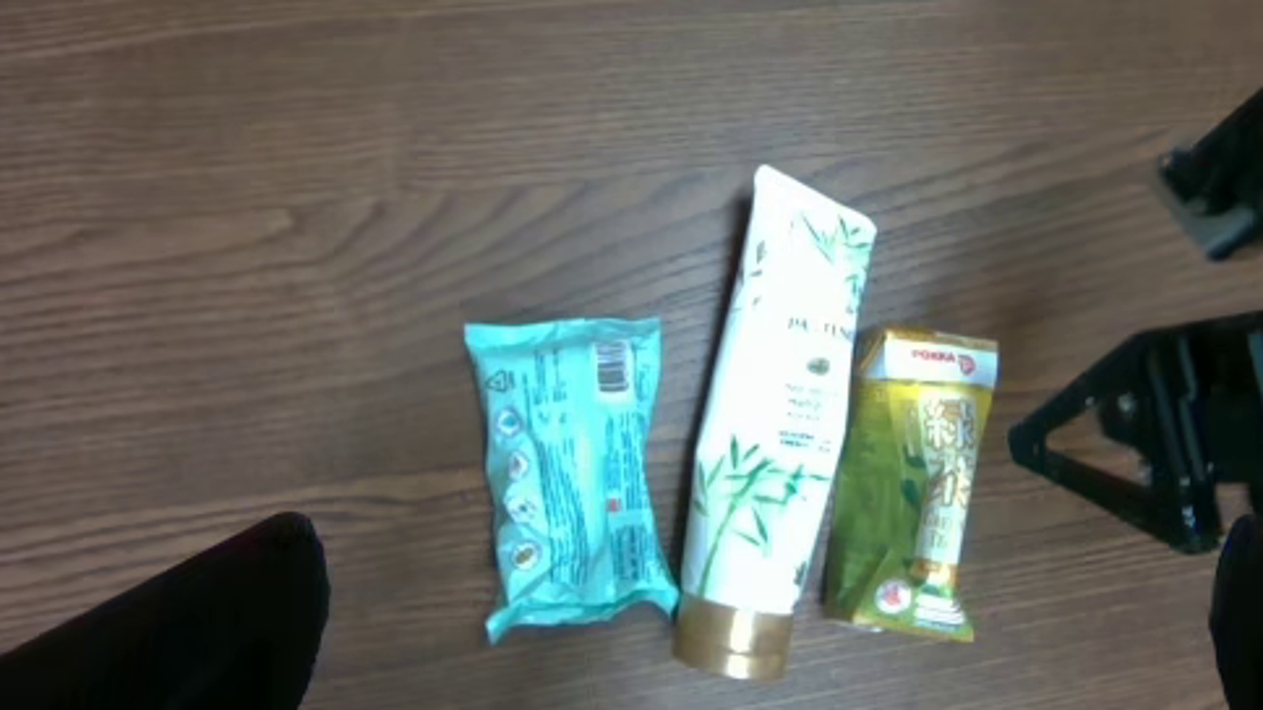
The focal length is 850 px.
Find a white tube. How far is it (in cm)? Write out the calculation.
Position in the image: (778, 403)
Edges: (720, 671), (823, 196)
Span in the image = √((823 − 720)² + (671 − 196)²) = 486 px
Physical span ≈ 20.8 cm
Distance from the camera = focal length × physical span / span in the image = 850 × 20.8 / 486 = 36.4 cm
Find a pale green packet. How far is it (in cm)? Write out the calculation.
Position in the image: (570, 374)
Edges: (562, 323), (584, 622)
Span in the image = √((584 − 562)² + (622 − 323)²) = 300 px
Physical span ≈ 12.6 cm
Distance from the camera = focal length × physical span / span in the image = 850 × 12.6 / 300 = 35.7 cm
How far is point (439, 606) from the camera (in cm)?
36.1
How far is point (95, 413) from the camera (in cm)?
35.2
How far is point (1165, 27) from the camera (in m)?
0.477
